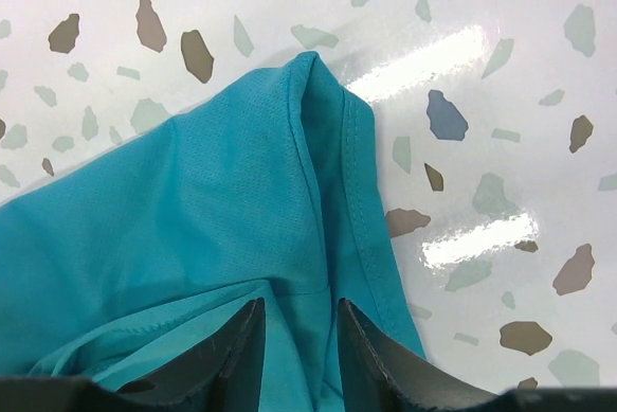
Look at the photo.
Input: Is the teal cloth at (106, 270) left or right of the robot hand? Format: JSON
Output: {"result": "left"}
